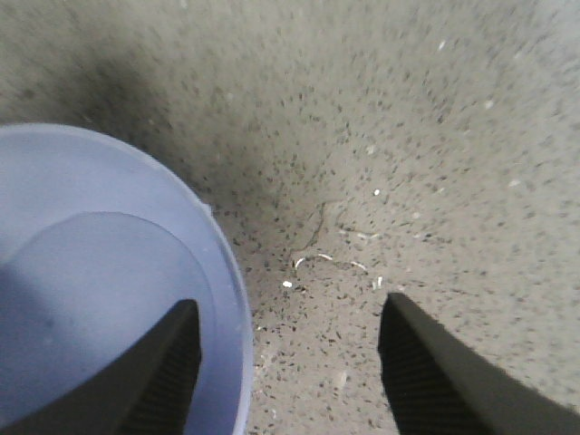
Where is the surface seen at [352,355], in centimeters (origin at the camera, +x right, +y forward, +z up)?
(2.7, 20.6, -6.8)

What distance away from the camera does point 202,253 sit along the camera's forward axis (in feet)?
0.642

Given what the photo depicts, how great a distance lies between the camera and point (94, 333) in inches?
7.98

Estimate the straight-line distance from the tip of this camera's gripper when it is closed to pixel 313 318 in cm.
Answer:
9.4

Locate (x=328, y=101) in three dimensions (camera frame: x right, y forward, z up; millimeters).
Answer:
(18, 226, 54)

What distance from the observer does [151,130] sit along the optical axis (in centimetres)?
22.4

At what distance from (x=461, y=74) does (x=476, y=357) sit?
0.592 ft

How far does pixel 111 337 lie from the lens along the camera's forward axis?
0.202 m

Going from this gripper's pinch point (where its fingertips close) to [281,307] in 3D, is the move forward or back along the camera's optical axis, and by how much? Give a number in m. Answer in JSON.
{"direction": "forward", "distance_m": 0.093}

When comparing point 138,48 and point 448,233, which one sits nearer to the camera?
point 448,233

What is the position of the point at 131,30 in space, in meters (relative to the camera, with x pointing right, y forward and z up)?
(-0.086, 0.239, 0.095)

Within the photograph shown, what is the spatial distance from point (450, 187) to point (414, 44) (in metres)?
0.077

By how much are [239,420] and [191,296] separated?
7.4 cm

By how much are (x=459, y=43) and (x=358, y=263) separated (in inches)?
4.97

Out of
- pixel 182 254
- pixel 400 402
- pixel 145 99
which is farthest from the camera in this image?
pixel 145 99

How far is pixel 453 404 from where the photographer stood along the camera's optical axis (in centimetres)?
7.2

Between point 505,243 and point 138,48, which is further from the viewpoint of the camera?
point 138,48

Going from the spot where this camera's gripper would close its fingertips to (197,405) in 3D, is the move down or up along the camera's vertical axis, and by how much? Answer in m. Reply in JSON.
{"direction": "down", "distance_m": 0.052}

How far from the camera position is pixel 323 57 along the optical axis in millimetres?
230

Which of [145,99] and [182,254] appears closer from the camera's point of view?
[182,254]

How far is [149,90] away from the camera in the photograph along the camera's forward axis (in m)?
0.229

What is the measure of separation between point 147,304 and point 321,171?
0.103 meters

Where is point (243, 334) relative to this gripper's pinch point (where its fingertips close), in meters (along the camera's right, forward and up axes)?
(-0.018, 0.037, -0.012)

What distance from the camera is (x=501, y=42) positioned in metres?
0.231

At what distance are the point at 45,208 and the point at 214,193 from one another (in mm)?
72

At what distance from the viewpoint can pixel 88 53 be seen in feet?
0.779

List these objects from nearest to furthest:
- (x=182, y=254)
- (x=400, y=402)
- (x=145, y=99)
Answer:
(x=400, y=402), (x=182, y=254), (x=145, y=99)
